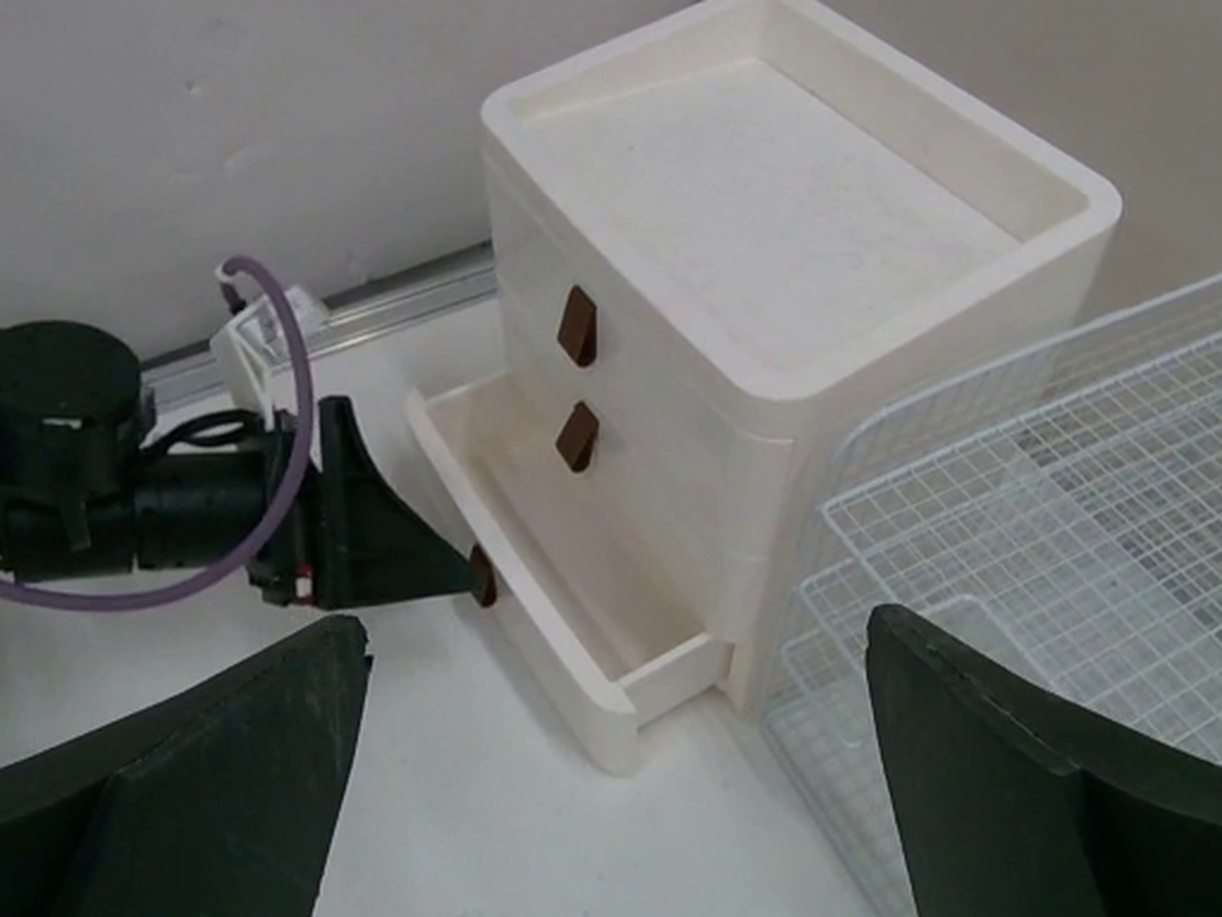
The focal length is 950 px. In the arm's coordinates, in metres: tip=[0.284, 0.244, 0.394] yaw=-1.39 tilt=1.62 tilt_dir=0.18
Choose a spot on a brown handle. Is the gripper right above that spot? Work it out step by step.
Brown handle: at (578, 440)
Where the gripper would land: below the image
Offset right in the image ≈ -0.021 m
Offset up in the image ≈ 0.283 m
Image right, in the arm's axes = (cos(yaw), sin(yaw)) = (cos(-1.39), sin(-1.39)) = (0.180, -0.984)
Image up, in the arm's axes = (-sin(yaw), cos(yaw)) = (0.984, 0.180)
Move = offset right · image right + offset up · image up = -0.021 · (0.180, -0.984) + 0.283 · (0.984, 0.180) = (0.275, 0.072) m
Goal = tip + move = (0.284, 0.244) + (0.275, 0.072) = (0.559, 0.316) m
Length of the move = √(0.275² + 0.072²) = 0.284 m
Lined up (within 0.02 m)? 0.284 ≥ 0.02, so no
